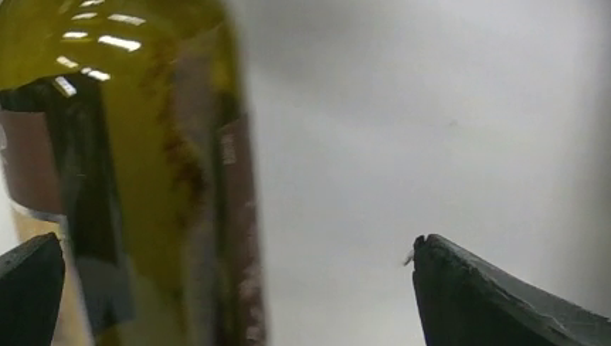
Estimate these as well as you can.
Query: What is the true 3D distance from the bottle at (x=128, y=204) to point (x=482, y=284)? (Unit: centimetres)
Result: 8.6 cm.
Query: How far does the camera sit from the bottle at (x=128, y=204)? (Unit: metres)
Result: 0.151 m.
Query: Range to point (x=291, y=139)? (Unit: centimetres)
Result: 30.7 cm.
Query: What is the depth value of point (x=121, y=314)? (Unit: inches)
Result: 6.4 in.
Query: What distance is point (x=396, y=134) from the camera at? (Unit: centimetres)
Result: 33.4 cm.
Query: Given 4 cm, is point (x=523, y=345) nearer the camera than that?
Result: No.
